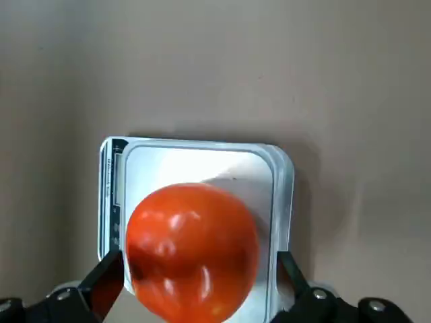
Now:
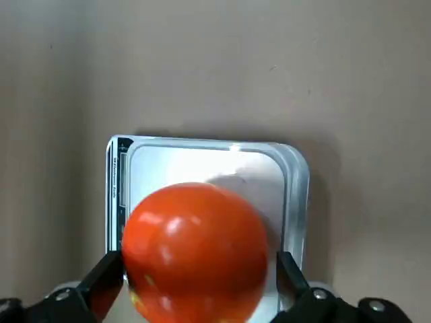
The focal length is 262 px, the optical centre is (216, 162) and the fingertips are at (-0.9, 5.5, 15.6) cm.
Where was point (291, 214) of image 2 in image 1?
[278, 210]
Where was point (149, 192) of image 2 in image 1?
[148, 191]
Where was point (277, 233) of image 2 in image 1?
[265, 227]
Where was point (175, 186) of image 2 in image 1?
[174, 186]
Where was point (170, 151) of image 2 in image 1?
[165, 152]
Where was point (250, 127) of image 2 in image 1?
[238, 130]
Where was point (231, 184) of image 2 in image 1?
[223, 183]
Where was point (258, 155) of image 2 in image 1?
[247, 155]
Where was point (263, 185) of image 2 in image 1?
[253, 182]
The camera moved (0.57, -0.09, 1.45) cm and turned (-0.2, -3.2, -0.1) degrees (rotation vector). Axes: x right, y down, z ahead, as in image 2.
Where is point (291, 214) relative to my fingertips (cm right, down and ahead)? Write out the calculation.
Same point in image 1: (278, 210)
Lens distortion: small
With the camera's turn undone = (278, 210) rotated by (0.2, 3.2, 0.1) degrees = (294, 210)
Disparity in y = 210 - 214 = -4 px, too small to triangulate
Depth by eye ~ 16.1 cm
Right of the camera = (x - centre x) * depth / focal length = (291 - 216) * 16.1 / 262 = 4.6 cm
Down from the camera = (y - centre y) * depth / focal length = (214 - 162) * 16.1 / 262 = 3.2 cm
Offset = (right, down, depth) - fingertips = (4.6, 3.2, 16.1) - (-0.9, 5.5, 15.6) = (5.5, -2.3, 0.5) cm
Would the fingertips close on that exact spot? no
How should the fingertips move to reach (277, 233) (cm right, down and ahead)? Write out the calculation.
Same point in image 1: (265, 227)
Lens distortion: small
With the camera's turn undone = (265, 227) rotated by (0.2, 3.2, 0.1) degrees = (280, 227)
Disparity in y = 227 - 233 = -6 px, too small to triangulate
Depth by eye ~ 16.3 cm
Right of the camera = (x - centre x) * depth / focal length = (277 - 216) * 16.3 / 262 = 3.8 cm
Down from the camera = (y - centre y) * depth / focal length = (233 - 162) * 16.3 / 262 = 4.4 cm
Offset = (right, down, depth) - fingertips = (3.8, 4.4, 16.3) - (-0.9, 5.5, 15.6) = (4.7, -1.1, 0.7) cm
Would the fingertips close on that exact spot? maybe
